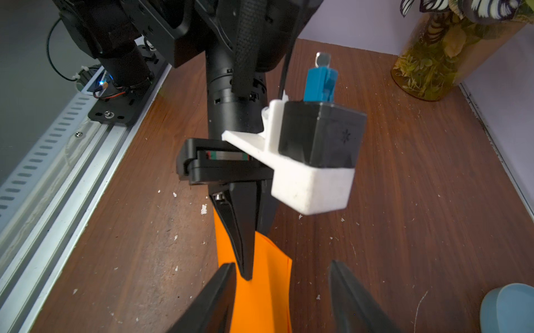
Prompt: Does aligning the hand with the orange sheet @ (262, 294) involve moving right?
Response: no

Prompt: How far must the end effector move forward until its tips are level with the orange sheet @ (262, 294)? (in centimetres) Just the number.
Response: 3

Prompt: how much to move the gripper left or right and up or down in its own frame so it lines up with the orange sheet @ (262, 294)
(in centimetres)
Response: left 1, down 6

